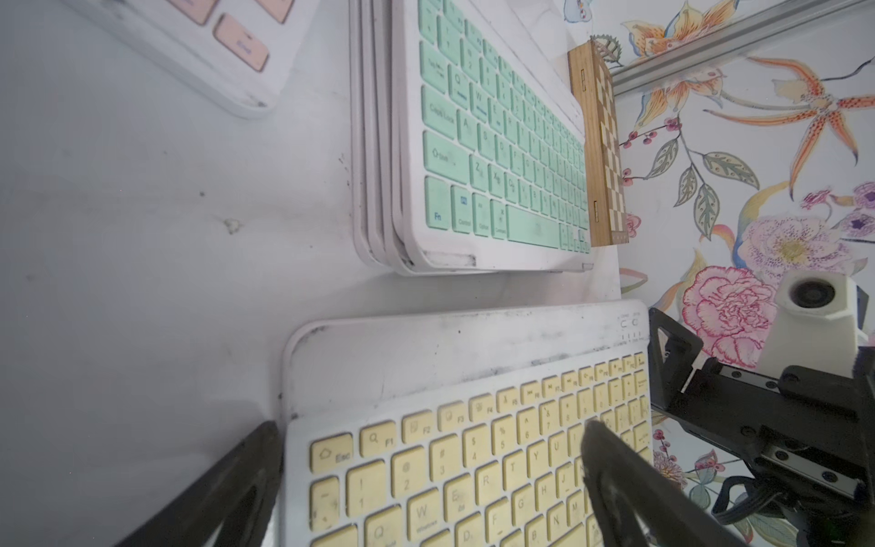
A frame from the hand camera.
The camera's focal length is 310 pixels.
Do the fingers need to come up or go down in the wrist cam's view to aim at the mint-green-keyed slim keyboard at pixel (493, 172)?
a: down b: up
b: up
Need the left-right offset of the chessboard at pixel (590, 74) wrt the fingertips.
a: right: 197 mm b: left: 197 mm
a: right: 197 mm
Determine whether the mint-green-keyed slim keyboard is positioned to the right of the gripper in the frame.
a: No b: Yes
b: Yes
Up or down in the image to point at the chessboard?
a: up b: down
a: up
